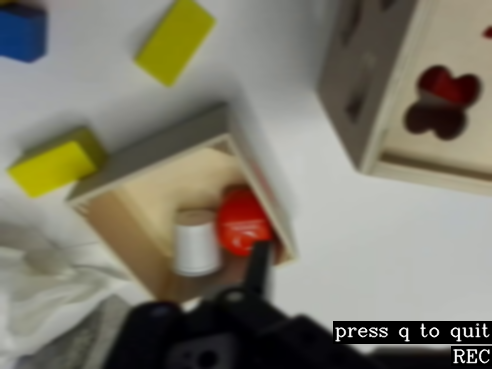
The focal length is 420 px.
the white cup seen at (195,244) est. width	3.8 cm
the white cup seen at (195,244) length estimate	5.9 cm
